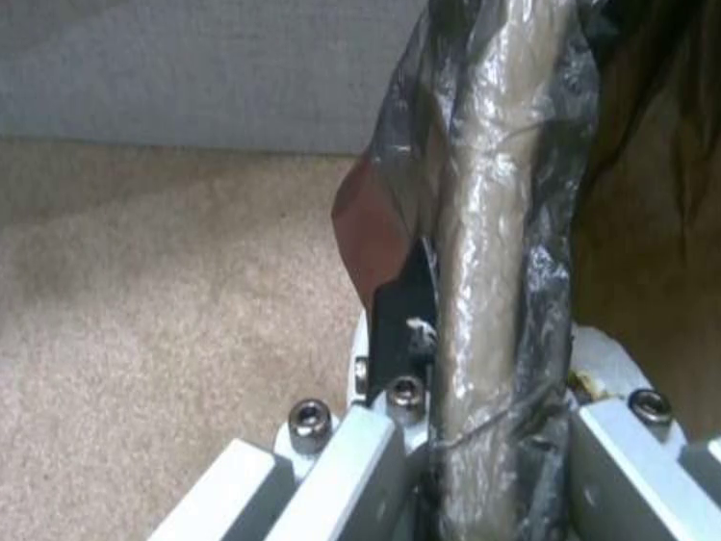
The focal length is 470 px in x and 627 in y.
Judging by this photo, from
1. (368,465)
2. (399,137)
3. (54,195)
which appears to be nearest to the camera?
(368,465)

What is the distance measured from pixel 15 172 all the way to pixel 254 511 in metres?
0.547

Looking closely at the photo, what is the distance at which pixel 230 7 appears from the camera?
378mm

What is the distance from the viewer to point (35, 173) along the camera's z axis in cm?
49.9

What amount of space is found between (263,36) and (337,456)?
1.197ft

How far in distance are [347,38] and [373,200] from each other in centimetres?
26.2

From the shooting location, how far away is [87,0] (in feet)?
1.235

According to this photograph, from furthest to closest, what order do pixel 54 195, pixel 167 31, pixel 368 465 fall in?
pixel 54 195
pixel 167 31
pixel 368 465

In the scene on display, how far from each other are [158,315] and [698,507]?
0.458 m

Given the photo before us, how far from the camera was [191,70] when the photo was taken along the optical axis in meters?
0.428

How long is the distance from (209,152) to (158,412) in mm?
209

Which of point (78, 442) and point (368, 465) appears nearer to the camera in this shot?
point (368, 465)

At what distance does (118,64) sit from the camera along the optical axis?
0.425 m

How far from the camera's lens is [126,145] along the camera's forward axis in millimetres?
508

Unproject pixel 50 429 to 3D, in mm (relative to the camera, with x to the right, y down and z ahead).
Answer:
(-273, 106, 420)

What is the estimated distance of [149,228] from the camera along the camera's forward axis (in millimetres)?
484

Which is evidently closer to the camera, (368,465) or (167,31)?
(368,465)

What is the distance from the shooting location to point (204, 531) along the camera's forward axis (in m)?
0.075

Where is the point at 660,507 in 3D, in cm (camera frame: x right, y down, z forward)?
(4.8, 2.8, 7.1)

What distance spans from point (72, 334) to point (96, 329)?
22mm

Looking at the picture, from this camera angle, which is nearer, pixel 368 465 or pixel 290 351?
pixel 368 465

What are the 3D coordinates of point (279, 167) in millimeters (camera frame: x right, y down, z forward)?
(-85, -82, 505)

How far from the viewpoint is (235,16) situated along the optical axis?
1.261ft
